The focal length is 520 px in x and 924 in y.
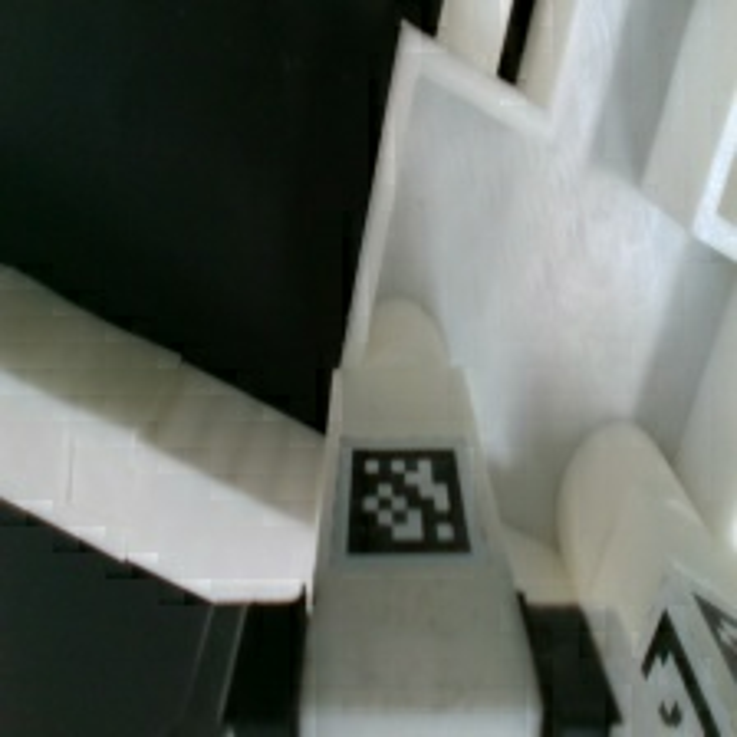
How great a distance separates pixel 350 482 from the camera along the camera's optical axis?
83 millimetres

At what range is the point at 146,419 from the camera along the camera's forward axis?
137 mm

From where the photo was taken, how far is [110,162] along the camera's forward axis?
14.5 cm

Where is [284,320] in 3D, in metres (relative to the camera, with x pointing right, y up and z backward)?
(-0.026, 0.007, -0.153)

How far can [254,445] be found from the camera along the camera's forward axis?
5.77 inches

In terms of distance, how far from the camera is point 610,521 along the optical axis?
134 millimetres

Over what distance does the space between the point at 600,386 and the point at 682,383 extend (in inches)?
0.92

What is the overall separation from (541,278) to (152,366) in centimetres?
11.2

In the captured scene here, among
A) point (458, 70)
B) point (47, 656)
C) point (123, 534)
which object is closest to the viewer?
point (458, 70)

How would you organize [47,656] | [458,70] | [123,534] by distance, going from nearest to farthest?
1. [458,70]
2. [123,534]
3. [47,656]

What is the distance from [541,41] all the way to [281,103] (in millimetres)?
67

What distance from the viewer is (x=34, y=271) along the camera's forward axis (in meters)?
0.152

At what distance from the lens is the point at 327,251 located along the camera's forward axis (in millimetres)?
148

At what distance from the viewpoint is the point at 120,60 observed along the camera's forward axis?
14.0cm

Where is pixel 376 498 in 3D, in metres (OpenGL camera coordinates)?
(0.000, -0.012, -0.081)

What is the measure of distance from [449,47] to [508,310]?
0.047 meters

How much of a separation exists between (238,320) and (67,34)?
6.1 cm

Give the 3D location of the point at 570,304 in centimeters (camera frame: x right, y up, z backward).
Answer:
(5.6, 0.9, -14.7)

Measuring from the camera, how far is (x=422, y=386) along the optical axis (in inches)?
3.86

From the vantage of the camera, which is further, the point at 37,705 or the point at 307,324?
the point at 37,705

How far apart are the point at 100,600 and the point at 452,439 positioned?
0.465ft
